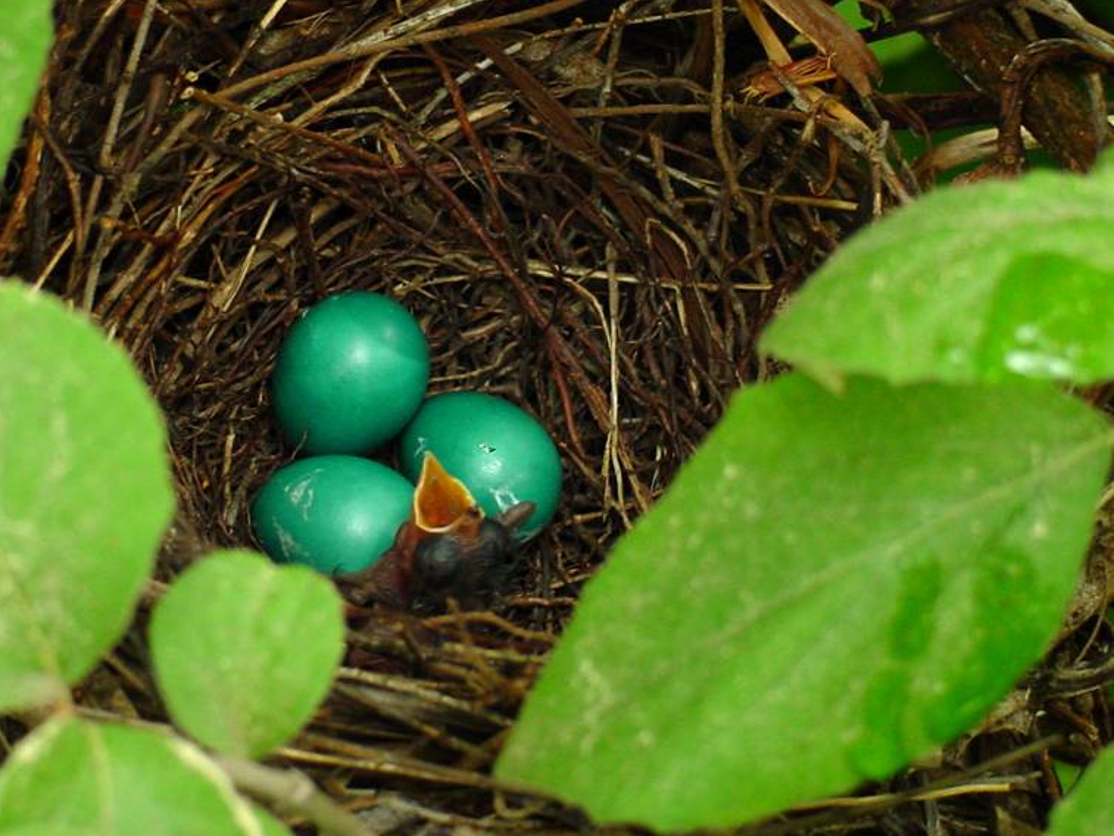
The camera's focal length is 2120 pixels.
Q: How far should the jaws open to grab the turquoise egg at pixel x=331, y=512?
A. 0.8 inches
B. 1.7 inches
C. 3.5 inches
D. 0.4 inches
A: A
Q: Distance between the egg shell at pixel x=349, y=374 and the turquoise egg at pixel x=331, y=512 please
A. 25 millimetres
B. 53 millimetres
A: A
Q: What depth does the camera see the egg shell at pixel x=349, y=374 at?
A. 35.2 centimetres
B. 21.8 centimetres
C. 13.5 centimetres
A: A
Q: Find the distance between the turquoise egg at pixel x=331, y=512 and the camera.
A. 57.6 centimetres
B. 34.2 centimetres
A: B
